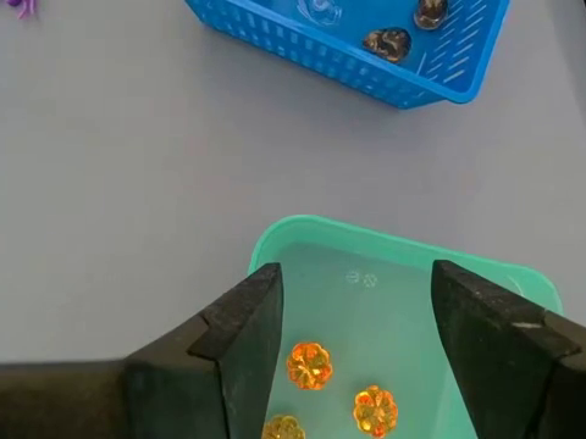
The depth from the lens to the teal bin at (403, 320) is 8 in.
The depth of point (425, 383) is 8 in.
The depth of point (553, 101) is 9 in.
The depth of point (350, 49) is 6 in.
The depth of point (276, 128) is 9 in.
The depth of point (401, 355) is 8 in.
